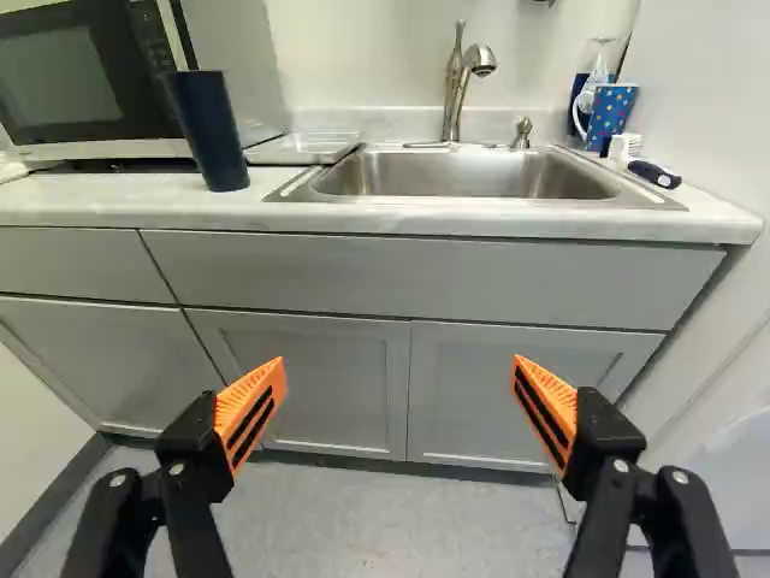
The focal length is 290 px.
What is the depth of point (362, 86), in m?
0.814
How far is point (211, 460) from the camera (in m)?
0.112
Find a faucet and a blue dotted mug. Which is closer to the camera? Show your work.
Faucet: at (479, 60), depth: about 54.0 cm
Blue dotted mug: at (614, 101), depth: about 64.3 cm
Depths: 54.0 < 64.3
Closer to the camera: faucet
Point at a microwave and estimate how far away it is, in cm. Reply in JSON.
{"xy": [84, 63], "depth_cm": 47.6}
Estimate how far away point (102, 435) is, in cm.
92.4
